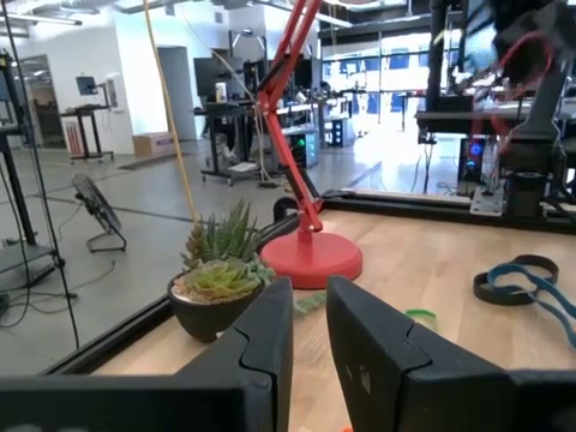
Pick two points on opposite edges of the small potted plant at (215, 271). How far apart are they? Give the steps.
Real size ≈ 13.1 cm
Edges: (175, 315), (255, 230)
Size in pixels = √((255 − 175)² + (315 − 230)²) = 117 px
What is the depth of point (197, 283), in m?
0.379
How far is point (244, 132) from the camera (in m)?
3.990
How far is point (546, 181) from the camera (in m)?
0.624
